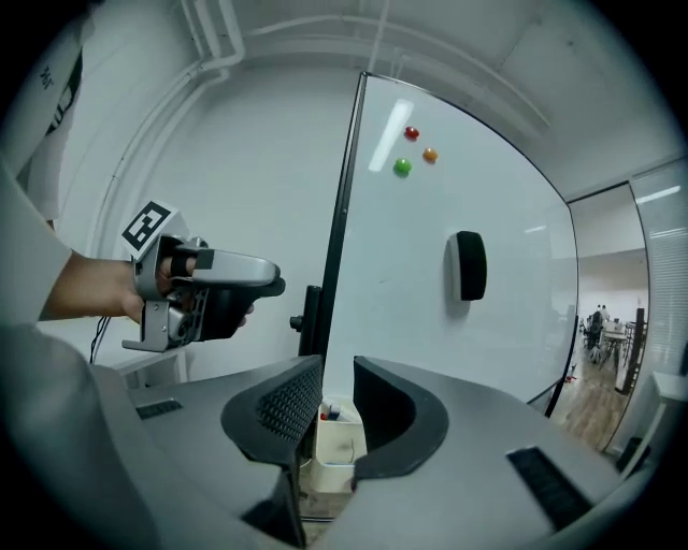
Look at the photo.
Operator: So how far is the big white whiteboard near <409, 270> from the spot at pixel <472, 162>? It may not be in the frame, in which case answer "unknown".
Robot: 0.332 metres
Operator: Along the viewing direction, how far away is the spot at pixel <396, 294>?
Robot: 0.244 metres
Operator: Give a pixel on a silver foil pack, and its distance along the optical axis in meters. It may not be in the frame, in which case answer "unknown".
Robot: unknown
